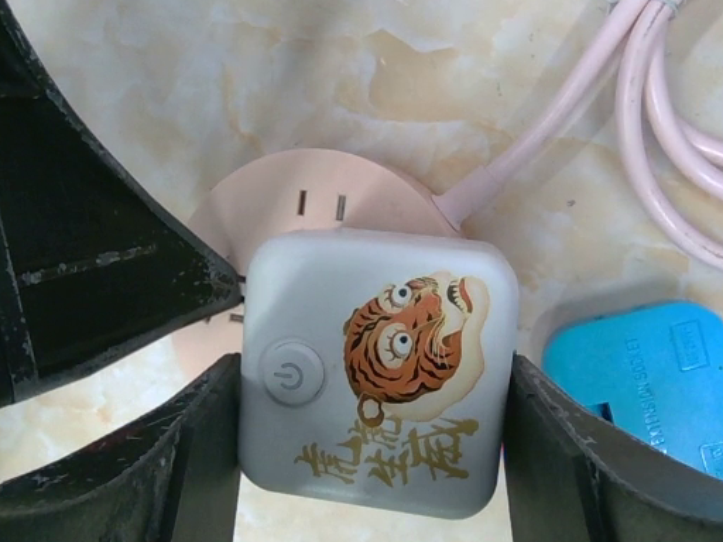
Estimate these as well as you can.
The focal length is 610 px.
Not the pixel distance, the real one: how far is the spot at pixel x=129, y=137 from the spot at pixel x=510, y=88? Measure in centimeters. A rough figure will do. Answer: 14
From this vantage point, how far off is the spot at pixel x=129, y=137? Measure in centimeters. A rough figure will do. Answer: 24
From where this photo was taken, how far away is the spot at pixel x=353, y=312? Measure in centimeters. A rough figure will do. Answer: 13
distance camera the spot at pixel x=119, y=274
Measure in centimeters. A rough figure will do. Answer: 16
Please tell me the depth of the spot at pixel x=177, y=7 as seen from the camera. Measure in centimeters. A rough figure will do. Answer: 23
How far from the camera would you say the spot at pixel x=171, y=79 is? Measure in centimeters. A rough figure will do. Answer: 23
Looking at this photo, would you say the spot at pixel x=510, y=88 is nearer to the camera than the spot at pixel x=132, y=336? Answer: Nope
